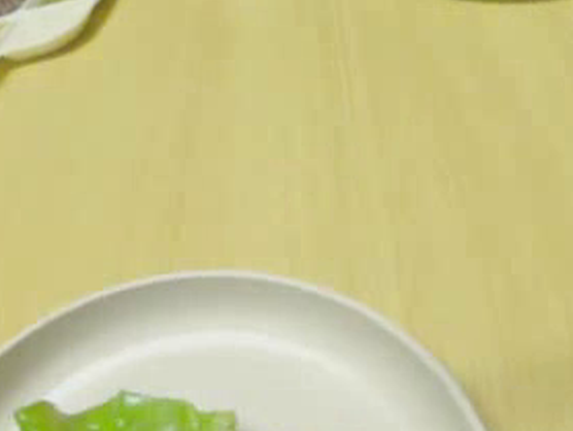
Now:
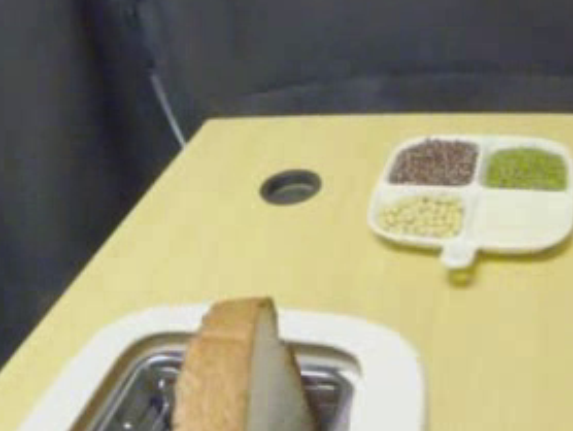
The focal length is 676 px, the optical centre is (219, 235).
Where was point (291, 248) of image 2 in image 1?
out of view
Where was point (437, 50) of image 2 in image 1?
out of view
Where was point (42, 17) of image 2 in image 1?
out of view
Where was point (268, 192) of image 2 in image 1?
out of view
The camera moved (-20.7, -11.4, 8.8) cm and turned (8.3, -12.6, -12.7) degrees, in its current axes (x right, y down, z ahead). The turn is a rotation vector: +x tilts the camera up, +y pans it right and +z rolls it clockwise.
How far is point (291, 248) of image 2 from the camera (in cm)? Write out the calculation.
In image 1: out of view, so can't triangulate
Depth by eye ≈ 51.1 cm
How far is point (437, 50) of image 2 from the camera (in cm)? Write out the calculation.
In image 1: out of view, so can't triangulate
Depth by eye ≈ 71.4 cm
